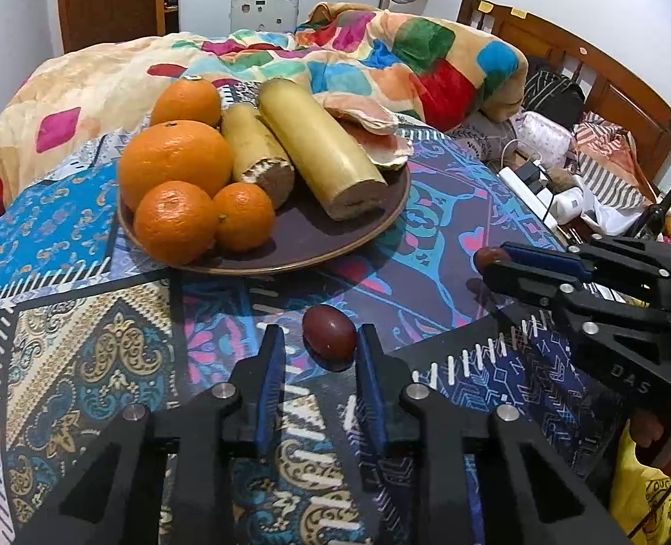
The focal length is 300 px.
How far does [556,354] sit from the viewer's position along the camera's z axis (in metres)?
0.141

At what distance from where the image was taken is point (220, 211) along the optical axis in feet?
0.420

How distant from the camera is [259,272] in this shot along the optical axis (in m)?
0.125

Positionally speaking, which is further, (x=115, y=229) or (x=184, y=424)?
(x=115, y=229)

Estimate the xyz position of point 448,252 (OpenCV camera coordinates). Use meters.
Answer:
(0.071, -0.012, 0.180)

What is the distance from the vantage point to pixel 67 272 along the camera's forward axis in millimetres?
133

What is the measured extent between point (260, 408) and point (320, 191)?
110 mm

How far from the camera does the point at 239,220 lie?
0.428 feet

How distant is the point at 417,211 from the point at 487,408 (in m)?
0.134

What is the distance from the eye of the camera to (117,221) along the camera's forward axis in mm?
163

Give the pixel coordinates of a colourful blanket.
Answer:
(370, 62)

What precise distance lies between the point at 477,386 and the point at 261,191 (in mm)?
140

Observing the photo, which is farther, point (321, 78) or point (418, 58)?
point (418, 58)

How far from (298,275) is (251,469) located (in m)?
0.096

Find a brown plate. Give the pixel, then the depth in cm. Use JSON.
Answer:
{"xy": [346, 240], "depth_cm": 14.7}

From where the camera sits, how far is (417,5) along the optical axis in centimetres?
127.5

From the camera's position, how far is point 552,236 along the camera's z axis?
0.689 feet

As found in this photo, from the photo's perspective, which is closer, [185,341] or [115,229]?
[185,341]

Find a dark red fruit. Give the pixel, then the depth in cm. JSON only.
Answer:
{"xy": [330, 332], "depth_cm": 12.0}

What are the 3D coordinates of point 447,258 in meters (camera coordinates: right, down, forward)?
(0.069, -0.008, 0.177)
